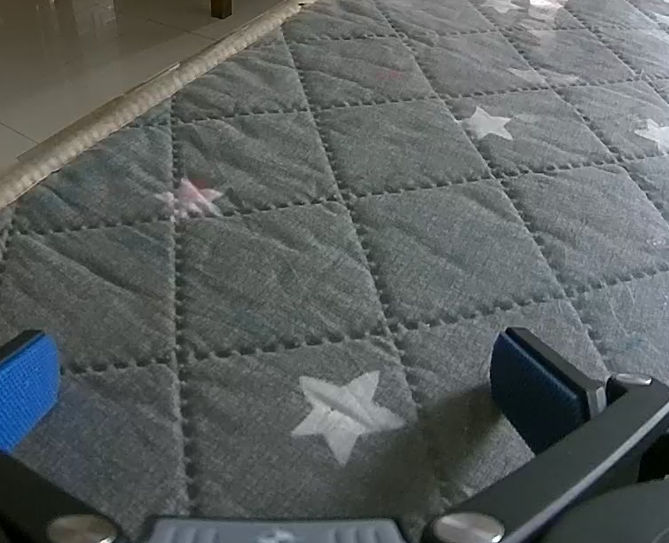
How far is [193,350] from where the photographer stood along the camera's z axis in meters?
0.165

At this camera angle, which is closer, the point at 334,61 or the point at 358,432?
the point at 358,432

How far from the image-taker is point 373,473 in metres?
0.144

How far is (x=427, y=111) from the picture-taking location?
0.248 metres

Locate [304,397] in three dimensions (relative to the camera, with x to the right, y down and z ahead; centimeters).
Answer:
(-0.7, 3.0, 15.7)

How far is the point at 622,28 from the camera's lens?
0.320 meters

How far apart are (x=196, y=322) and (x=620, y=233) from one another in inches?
5.38

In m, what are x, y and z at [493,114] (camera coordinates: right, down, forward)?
(0.063, -0.060, 0.250)

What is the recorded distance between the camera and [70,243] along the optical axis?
18.7cm

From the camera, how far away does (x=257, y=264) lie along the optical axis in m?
0.187

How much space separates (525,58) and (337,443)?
0.697 ft

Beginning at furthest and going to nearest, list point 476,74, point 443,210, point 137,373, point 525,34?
1. point 525,34
2. point 476,74
3. point 443,210
4. point 137,373

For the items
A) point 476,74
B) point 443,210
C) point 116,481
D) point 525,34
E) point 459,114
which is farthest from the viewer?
point 525,34

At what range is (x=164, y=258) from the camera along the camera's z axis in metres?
0.186

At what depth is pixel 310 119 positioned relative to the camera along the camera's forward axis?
24.0cm

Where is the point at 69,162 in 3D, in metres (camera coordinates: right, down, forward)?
(-0.091, -0.036, 0.214)

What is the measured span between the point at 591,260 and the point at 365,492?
0.341 feet

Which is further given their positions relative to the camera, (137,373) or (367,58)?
(367,58)

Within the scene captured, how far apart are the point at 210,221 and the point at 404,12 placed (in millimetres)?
177

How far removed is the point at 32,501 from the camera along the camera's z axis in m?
0.064

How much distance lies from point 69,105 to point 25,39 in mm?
445

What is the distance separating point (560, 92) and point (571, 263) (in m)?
0.105

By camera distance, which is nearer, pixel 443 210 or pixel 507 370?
pixel 507 370
